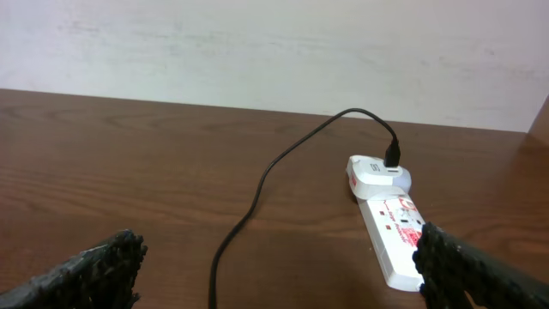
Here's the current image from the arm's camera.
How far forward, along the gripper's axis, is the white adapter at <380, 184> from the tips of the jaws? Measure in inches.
around 8.2 in
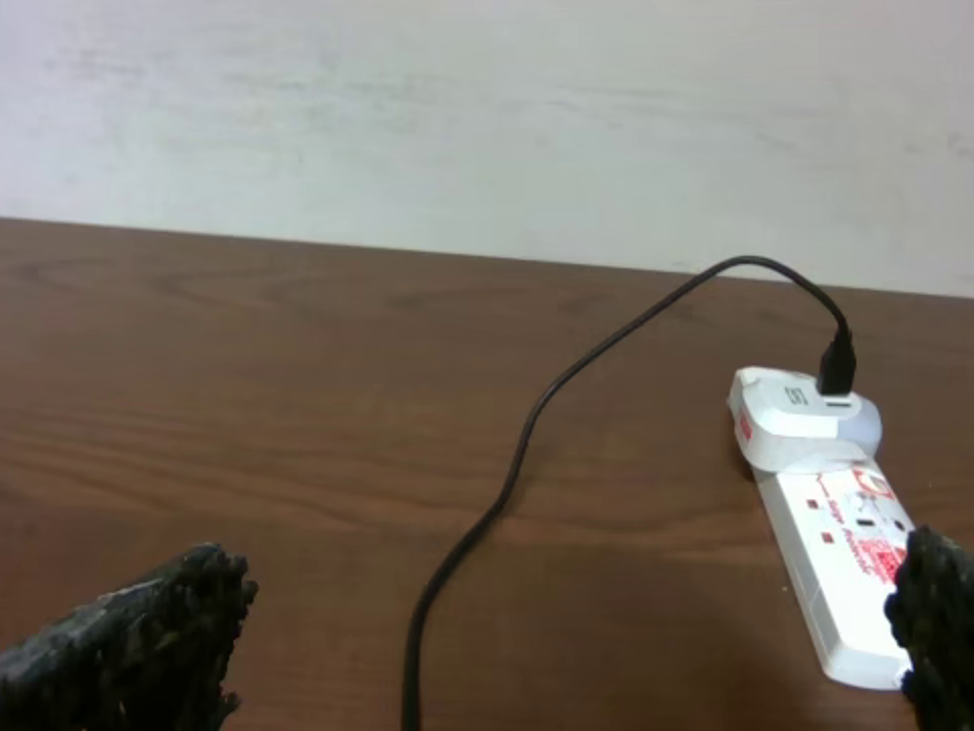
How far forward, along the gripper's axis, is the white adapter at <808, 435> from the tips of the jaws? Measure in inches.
around 8.2 in
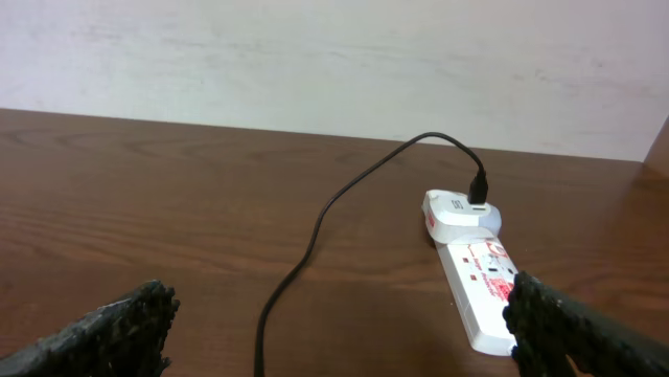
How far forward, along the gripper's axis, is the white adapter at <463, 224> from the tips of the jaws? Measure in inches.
around 8.2 in
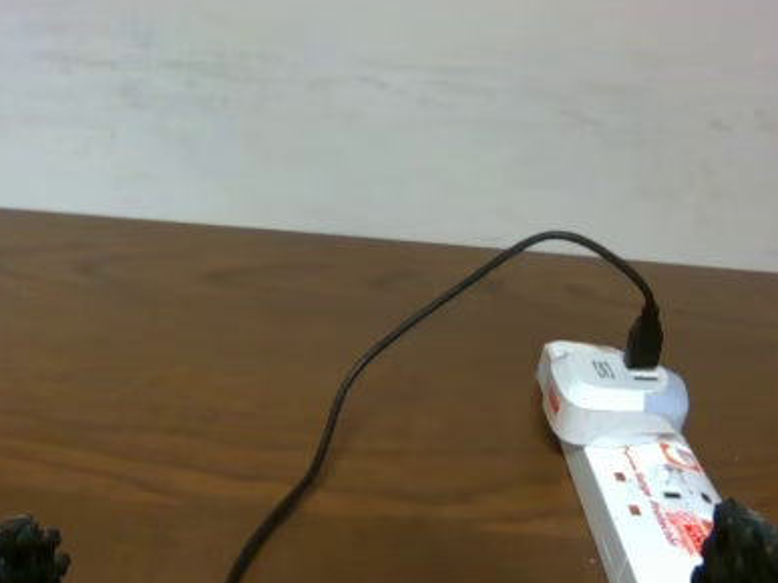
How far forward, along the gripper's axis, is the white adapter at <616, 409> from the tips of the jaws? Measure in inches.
around 8.2 in
